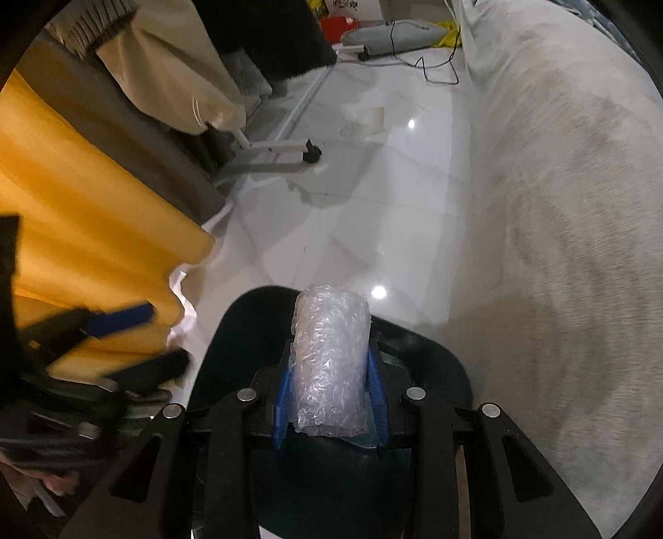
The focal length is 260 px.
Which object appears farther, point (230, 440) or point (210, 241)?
point (210, 241)

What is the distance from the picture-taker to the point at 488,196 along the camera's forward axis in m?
0.237

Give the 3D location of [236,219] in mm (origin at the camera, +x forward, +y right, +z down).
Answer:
(616, -242, -153)

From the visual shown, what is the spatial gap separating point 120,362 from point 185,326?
205 millimetres

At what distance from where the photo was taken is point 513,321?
0.125 m

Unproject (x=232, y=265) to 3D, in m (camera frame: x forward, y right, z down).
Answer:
(0.574, -0.233, -0.031)

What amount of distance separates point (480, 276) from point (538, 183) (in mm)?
115

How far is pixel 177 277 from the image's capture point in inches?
24.32

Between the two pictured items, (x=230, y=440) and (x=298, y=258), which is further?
(x=298, y=258)

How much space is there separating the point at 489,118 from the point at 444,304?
0.323 meters

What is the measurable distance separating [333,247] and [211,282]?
0.311 m

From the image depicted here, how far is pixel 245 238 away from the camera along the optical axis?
0.588 metres

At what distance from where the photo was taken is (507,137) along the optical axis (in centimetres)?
18.2

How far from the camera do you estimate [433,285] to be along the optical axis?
44.2 cm

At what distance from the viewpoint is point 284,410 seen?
76 millimetres

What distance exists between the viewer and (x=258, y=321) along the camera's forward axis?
24.1 cm

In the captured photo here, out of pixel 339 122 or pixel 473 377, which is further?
pixel 339 122

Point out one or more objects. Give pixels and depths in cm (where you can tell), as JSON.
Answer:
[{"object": "dark teal bin", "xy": [435, 365]}, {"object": "white tiled floor", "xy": [373, 199], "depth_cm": 52.9}]
